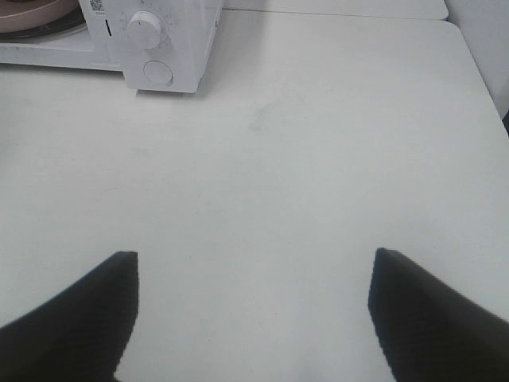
Q: For alignment with the round door button located at x=144, y=25, how should the TCP move sideways and vertically in the tool frame, in inches?
A: Left 4.3 in, then up 2.7 in
Q: tcp to the round door button located at x=144, y=25 along the approach axis, how far
Answer in inches.
A: 13.8 in
